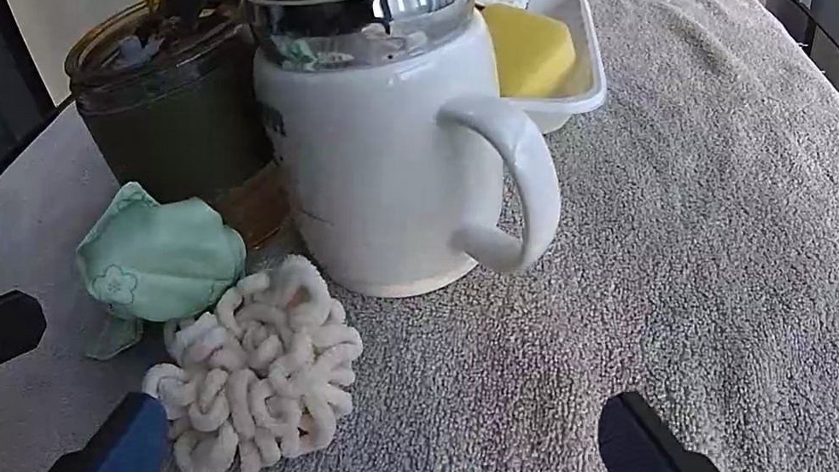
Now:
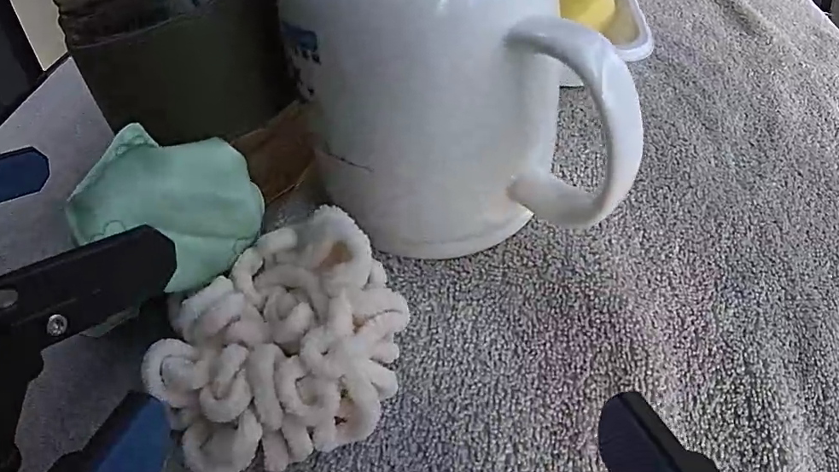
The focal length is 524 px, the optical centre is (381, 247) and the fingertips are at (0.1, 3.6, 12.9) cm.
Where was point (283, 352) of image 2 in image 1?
[256, 376]
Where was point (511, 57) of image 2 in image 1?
[446, 132]
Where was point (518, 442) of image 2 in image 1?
[453, 454]
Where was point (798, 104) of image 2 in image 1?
[754, 142]
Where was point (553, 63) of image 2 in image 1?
[479, 137]
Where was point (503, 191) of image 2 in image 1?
[445, 243]
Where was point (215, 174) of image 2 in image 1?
[195, 228]
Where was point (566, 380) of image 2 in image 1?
[498, 403]
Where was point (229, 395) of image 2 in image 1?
[211, 410]
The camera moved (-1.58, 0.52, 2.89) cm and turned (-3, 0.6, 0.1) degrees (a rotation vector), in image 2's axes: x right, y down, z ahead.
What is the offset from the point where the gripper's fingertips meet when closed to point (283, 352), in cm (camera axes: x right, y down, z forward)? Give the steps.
Same point in image 1: (256, 376)
Lens distortion: too large to triangulate
Estimated depth ≈ 13.1 cm
Right of the camera = (x − centre x) × depth ÷ focal length = (283 − 381) × 13.1 ÷ 524 = -2.4 cm
Down from the camera = (y − centre y) × depth ÷ focal length = (352 − 247) × 13.1 ÷ 524 = 2.6 cm
Offset = (right, down, depth) − fingertips = (-2.4, 2.6, 13.1) − (0.1, 3.6, 12.9) = (-2.5, -1.0, 0.2) cm
Is that point where the fingertips would close? maybe
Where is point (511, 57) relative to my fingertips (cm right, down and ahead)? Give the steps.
Same point in image 1: (446, 132)
Lens distortion: too large to triangulate
Estimated depth ≈ 12.6 cm
Right of the camera ≈ 3.4 cm
Down from the camera ≈ -4.9 cm
Offset = (right, down, depth) − fingertips = (3.4, -4.9, 12.6) − (0.1, 3.6, 12.9) = (3.3, -8.5, -0.3) cm
Is that point where the fingertips would close? no
